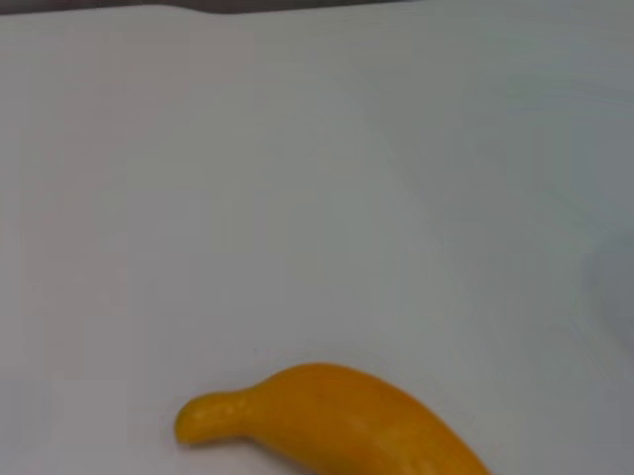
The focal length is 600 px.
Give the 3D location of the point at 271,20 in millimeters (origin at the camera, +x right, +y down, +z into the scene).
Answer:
(-26, -149, 412)

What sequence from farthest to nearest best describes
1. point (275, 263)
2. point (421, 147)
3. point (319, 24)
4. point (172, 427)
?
point (319, 24) → point (421, 147) → point (275, 263) → point (172, 427)

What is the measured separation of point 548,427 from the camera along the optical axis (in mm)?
221

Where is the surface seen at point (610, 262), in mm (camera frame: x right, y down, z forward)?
(136, 10, 275)

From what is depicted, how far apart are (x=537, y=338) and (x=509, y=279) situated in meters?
0.031

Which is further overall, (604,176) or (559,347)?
(604,176)

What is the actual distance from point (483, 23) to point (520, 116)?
108 mm

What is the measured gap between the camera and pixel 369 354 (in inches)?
9.40

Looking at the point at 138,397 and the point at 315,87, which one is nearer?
the point at 138,397

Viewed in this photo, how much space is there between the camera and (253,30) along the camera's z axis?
405 mm

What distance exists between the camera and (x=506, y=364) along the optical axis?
0.781ft

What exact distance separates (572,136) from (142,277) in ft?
0.791

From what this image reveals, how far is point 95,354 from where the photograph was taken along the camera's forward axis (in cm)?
23.4

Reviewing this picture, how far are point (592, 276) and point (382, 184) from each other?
0.345 ft

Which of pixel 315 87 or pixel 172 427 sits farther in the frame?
pixel 315 87

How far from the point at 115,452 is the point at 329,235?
129 millimetres

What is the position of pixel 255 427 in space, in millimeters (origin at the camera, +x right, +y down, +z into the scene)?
(-18, 62, 199)

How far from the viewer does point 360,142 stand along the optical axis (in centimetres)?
32.8

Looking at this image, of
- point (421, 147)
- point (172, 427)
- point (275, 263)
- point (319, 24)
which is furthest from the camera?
point (319, 24)

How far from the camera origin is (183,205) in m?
0.291

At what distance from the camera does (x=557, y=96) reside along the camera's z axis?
36.1cm

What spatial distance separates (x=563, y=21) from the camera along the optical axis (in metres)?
0.427

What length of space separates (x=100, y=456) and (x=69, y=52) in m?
0.271
